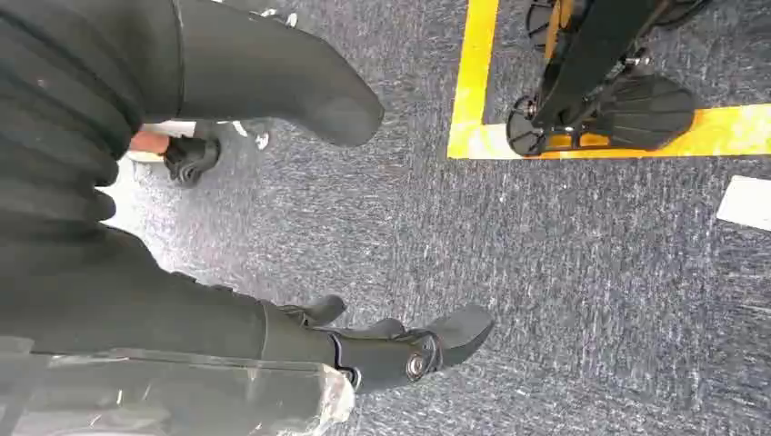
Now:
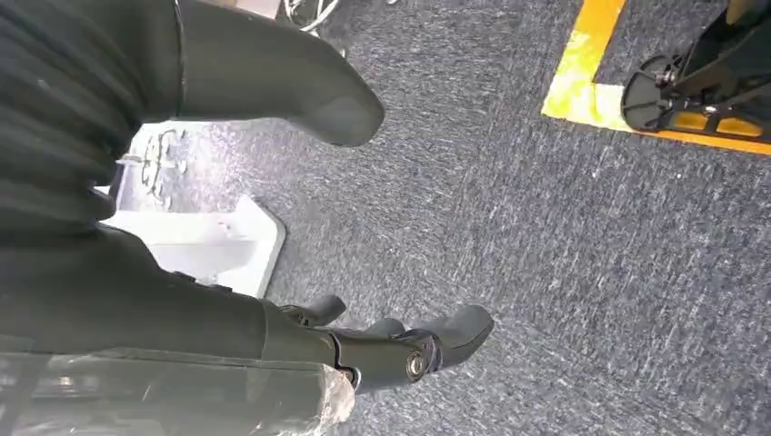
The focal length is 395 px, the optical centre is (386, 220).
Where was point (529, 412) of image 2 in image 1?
[499, 432]
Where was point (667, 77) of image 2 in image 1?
[531, 110]
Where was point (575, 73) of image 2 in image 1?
[467, 119]
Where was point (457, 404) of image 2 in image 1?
out of view
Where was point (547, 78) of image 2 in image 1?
[446, 127]
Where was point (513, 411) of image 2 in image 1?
[485, 435]
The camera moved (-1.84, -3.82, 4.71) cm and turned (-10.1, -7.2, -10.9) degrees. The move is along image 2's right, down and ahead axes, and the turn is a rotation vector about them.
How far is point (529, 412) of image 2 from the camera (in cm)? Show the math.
In image 1: (499, 432)
Lens distortion: small
With the camera's turn undone = (499, 432) rotated by (10.1, 7.2, 10.9) degrees = (509, 376)
Shift in y = 376 − 412 = -36 px
Pixels from centre = 376 − 220 = 156 px
Depth = (focal length × move down − pixels from centre × move ahead) / shift = (395 × (-3.82) − 156 × 4.71) / (-36) = (-1508.9 − 734.76) / (-36) = -2243.66 / (-36) = 62.3 cm
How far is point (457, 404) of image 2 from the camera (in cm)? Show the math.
In image 1: out of view, so can't triangulate
Depth ≈ 71.8 cm
